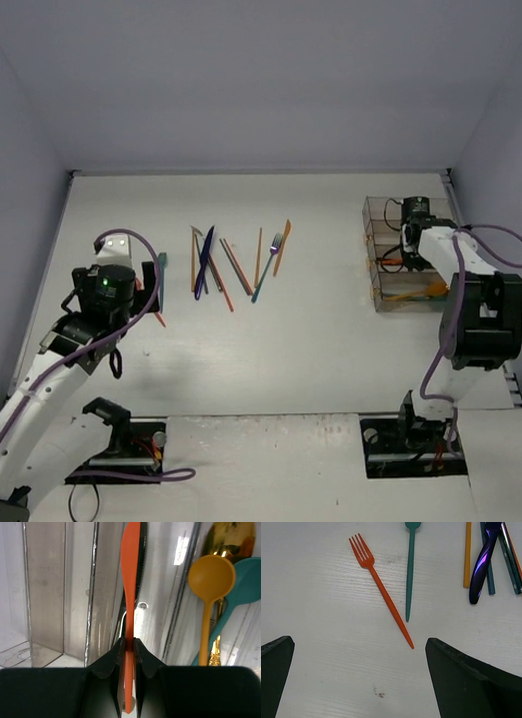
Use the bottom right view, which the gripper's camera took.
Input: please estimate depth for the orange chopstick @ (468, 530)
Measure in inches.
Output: The depth is 13.0 inches.
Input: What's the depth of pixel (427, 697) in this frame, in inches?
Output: Estimated at 12.0 inches.
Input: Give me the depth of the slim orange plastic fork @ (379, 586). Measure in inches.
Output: About 12.5 inches.
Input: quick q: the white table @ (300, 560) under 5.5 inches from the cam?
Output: no
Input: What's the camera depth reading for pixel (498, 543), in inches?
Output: Estimated at 12.9 inches.
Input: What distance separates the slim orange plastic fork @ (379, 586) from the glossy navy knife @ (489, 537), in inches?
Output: Best guess: 6.4 inches.
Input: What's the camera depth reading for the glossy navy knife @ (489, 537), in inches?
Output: Around 12.5 inches.
